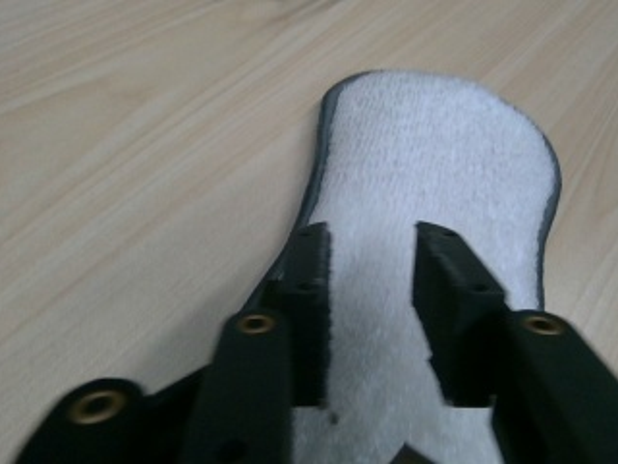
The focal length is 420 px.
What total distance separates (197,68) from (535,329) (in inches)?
6.60

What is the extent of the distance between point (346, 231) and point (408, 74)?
0.092 metres

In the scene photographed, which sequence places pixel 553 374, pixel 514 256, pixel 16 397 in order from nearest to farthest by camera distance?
pixel 553 374 < pixel 16 397 < pixel 514 256

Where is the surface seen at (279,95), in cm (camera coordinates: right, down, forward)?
(-1.2, -5.8, 18.1)

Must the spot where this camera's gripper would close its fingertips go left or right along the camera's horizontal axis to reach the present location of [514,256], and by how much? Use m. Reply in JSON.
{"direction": "right", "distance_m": 0.056}

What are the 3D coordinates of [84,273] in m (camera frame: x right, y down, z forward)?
(-0.071, 0.013, 0.137)

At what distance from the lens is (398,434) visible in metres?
0.098

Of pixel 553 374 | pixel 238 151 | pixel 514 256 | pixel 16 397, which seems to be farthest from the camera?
pixel 238 151

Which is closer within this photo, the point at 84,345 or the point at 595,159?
the point at 84,345

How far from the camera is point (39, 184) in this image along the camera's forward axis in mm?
150

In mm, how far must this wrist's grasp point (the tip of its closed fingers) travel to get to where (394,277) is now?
20

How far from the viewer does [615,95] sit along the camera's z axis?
0.208 m

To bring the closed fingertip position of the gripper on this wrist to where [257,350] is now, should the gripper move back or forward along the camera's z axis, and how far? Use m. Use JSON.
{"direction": "back", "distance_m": 0.050}

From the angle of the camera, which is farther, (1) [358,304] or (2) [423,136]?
(2) [423,136]

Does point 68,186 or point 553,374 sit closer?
point 553,374

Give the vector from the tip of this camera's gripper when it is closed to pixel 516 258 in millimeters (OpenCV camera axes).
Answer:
(56, 2, 31)

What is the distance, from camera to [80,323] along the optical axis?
0.130 meters

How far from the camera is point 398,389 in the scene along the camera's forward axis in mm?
104

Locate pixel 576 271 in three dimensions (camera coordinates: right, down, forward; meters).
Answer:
(0.105, 0.016, 0.157)

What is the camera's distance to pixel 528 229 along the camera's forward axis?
0.155 metres

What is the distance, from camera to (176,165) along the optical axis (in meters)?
0.159

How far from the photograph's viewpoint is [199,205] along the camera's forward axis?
0.153 m

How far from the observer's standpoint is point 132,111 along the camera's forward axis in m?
0.168

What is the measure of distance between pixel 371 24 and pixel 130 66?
117mm

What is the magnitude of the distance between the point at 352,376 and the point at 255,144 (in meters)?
0.100

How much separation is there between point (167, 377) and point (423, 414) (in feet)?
0.243

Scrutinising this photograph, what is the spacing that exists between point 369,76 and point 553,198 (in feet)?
0.309
